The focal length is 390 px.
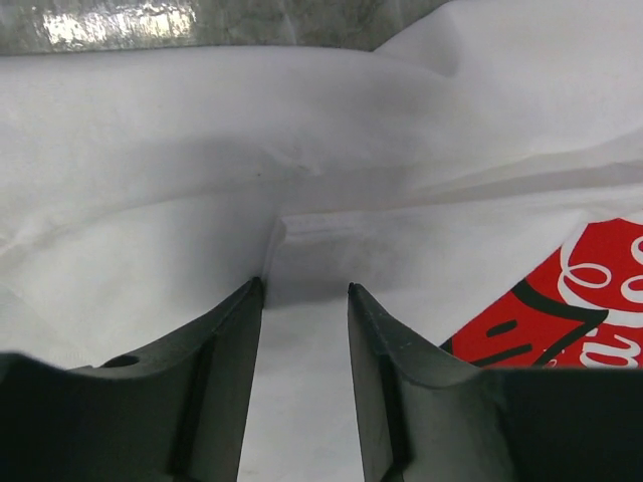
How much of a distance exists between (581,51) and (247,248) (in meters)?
0.122

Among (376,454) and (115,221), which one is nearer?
(376,454)

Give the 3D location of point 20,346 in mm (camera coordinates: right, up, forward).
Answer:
(-105, -36, 137)

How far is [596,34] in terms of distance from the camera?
118 millimetres

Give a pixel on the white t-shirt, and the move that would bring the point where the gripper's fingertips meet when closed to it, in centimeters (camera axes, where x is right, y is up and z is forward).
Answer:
(151, 151), offset (-4.1, 4.3, -4.0)

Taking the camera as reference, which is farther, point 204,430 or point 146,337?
point 146,337

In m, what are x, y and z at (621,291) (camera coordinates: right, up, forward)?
(0.143, -0.023, 0.184)

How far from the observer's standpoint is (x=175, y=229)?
12.5cm

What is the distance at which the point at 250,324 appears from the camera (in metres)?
0.122

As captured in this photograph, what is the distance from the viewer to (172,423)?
6.1 centimetres

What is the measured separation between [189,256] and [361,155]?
0.065m

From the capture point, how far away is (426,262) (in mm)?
148

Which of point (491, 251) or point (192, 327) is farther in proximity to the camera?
point (491, 251)

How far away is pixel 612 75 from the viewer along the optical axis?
12.5 centimetres

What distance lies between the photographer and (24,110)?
10.0cm

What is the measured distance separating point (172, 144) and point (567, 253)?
0.161 metres

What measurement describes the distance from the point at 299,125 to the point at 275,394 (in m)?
0.117

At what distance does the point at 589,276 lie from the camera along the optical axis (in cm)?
17.6
